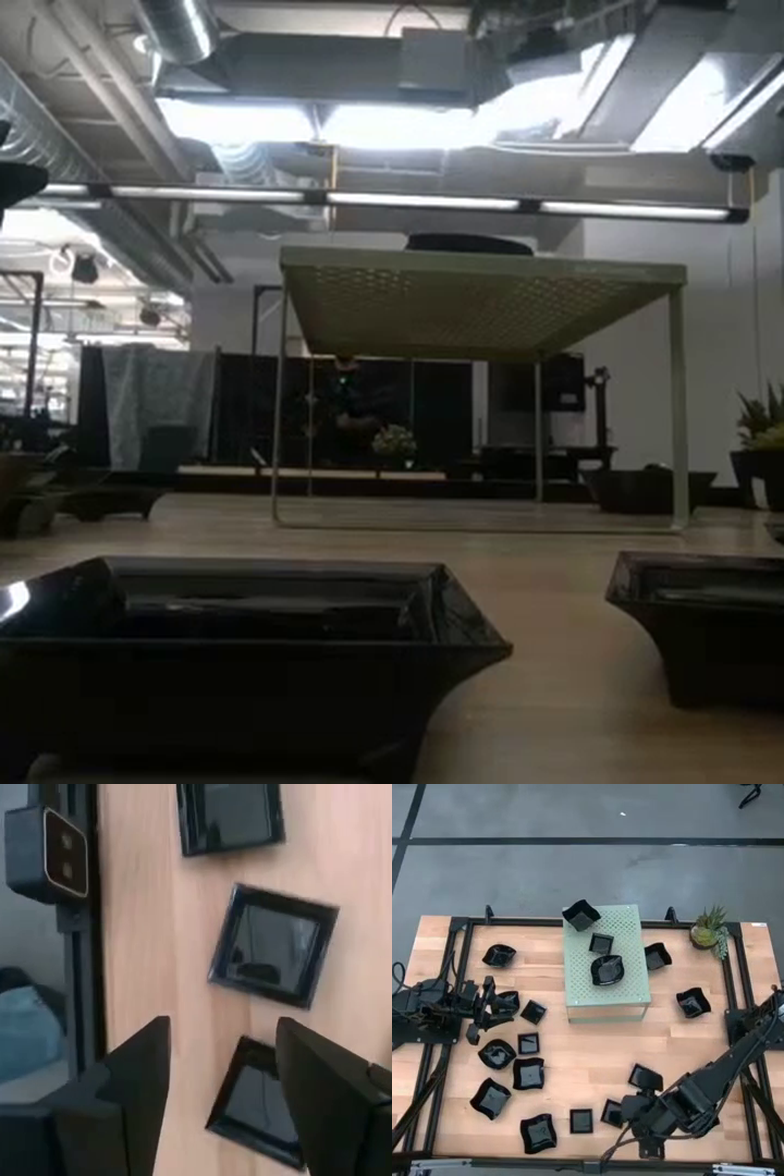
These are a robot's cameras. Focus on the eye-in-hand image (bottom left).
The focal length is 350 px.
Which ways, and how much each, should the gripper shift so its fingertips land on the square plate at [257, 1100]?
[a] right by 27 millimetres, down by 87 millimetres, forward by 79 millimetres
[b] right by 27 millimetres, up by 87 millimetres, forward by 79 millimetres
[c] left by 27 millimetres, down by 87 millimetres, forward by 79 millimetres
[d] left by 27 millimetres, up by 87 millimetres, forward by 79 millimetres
[a] right by 27 millimetres, down by 87 millimetres, forward by 79 millimetres
